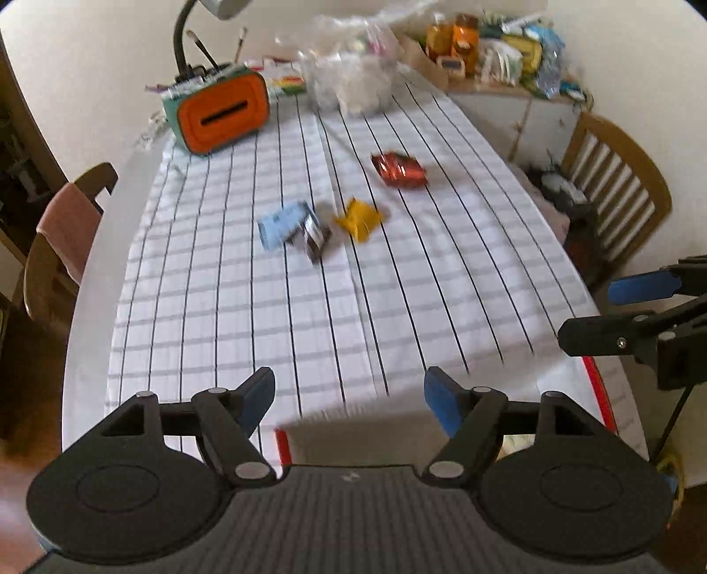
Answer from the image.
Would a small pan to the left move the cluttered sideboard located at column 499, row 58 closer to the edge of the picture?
yes

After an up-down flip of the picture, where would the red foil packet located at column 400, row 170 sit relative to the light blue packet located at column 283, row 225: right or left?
right

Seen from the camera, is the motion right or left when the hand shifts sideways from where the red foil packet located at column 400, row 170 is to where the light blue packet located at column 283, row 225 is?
left

